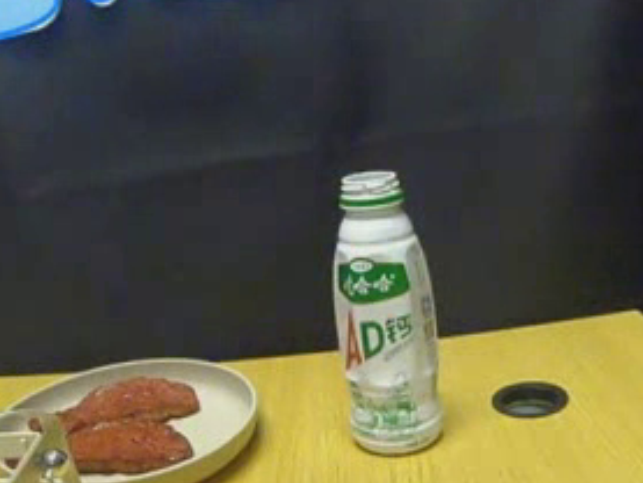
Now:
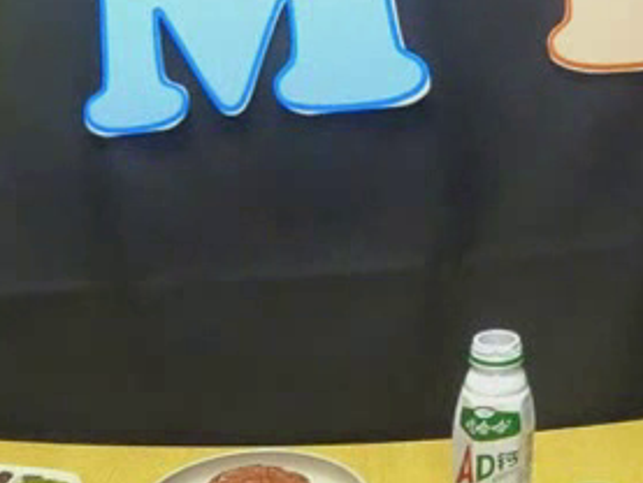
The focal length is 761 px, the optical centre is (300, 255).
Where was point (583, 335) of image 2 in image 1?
[504, 218]
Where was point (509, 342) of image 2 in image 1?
[383, 179]
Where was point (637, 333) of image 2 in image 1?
[568, 216]
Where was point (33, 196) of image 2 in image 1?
out of view
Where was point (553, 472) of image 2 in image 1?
[477, 369]
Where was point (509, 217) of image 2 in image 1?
[408, 95]
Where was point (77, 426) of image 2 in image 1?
out of view
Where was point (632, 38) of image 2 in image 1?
out of view
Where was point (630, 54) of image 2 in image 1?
out of view
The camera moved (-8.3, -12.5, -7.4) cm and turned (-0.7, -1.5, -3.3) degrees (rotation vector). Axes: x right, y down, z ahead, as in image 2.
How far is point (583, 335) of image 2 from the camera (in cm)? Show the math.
Match in image 1: (504, 218)
Lens distortion: too large to triangulate
Depth by eye ≈ 76.2 cm
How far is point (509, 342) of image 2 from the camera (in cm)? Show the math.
Match in image 1: (383, 179)
Lens distortion: too large to triangulate
Depth by eye ≈ 52.6 cm
